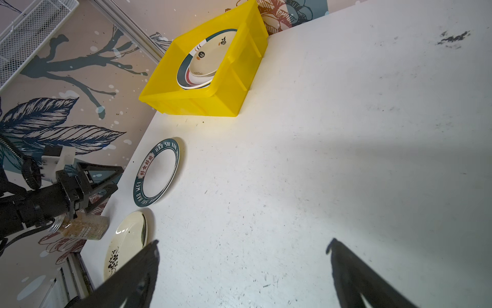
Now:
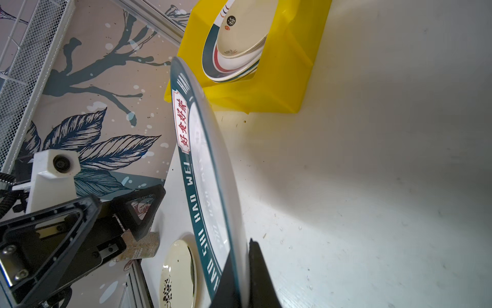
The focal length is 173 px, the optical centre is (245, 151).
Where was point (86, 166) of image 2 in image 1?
[42, 146]
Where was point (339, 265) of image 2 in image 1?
[245, 195]
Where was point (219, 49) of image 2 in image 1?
[191, 70]
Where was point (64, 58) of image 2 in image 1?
[49, 48]
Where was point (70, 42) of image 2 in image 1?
[58, 37]
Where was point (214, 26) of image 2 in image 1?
[189, 55]
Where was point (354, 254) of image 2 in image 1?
[253, 187]
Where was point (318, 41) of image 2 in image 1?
[252, 78]
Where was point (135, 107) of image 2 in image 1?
[106, 103]
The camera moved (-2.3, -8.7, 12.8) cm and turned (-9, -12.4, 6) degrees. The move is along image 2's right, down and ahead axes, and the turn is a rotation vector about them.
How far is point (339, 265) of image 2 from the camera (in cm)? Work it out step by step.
Same point in image 1: (245, 195)
Lens distortion: small, but non-square pixels can throw off triangulation
Estimated depth ≈ 17.1 cm
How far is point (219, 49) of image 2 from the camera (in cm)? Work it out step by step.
Same point in image 1: (191, 70)
Lens distortion: small, but non-square pixels can throw off triangulation
Estimated depth ≈ 31.0 cm
